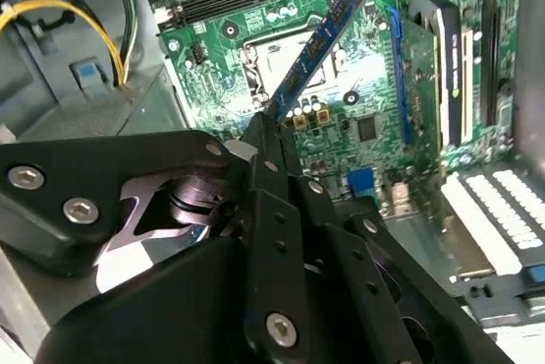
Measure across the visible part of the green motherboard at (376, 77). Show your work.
Actual size: about 25.1 cm
Edge pixels: (178, 77), (512, 77)
Size in the image = 512 - 178 = 334 px
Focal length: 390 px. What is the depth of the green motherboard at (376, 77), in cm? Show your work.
Distance = focal length * actual size / size in the image = 390 * 25.1 / 334 = 29.3 cm
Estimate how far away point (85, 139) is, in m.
0.09
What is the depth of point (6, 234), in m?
0.07
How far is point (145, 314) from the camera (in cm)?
6.4
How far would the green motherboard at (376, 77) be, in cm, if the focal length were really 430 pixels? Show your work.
Distance = focal length * actual size / size in the image = 430 * 25.1 / 334 = 32.3 cm
